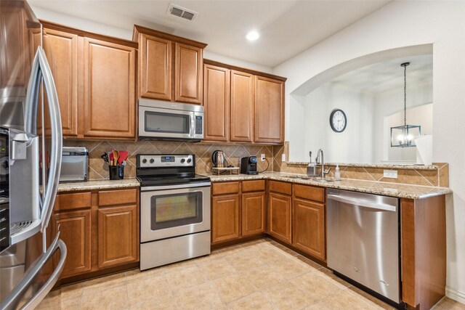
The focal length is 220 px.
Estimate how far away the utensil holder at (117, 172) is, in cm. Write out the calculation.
Edges: (109, 172), (124, 172)
Actual size ≈ 16.8 cm
Apparent size = 124 − 109 = 15 px
Depth = focal length × actual size ÷ apparent size = 220 × 16.8 ÷ 15 = 246.4 cm
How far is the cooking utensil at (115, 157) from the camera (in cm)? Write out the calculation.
Edges: (115, 149), (115, 165)
Actual size ≈ 17.8 cm
Apparent size = 165 − 149 = 16 px
Depth = focal length × actual size ÷ apparent size = 220 × 17.8 ÷ 16 = 244.8 cm
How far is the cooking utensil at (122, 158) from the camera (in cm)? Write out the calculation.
Edges: (122, 150), (122, 165)
Actual size ≈ 16.5 cm
Apparent size = 165 − 150 = 15 px
Depth = focal length × actual size ÷ apparent size = 220 × 16.5 ÷ 15 = 242.0 cm
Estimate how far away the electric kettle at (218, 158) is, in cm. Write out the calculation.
Edges: (218, 149), (218, 167)
Actual size ≈ 25.6 cm
Apparent size = 167 − 149 = 18 px
Depth = focal length × actual size ÷ apparent size = 220 × 25.6 ÷ 18 = 312.9 cm
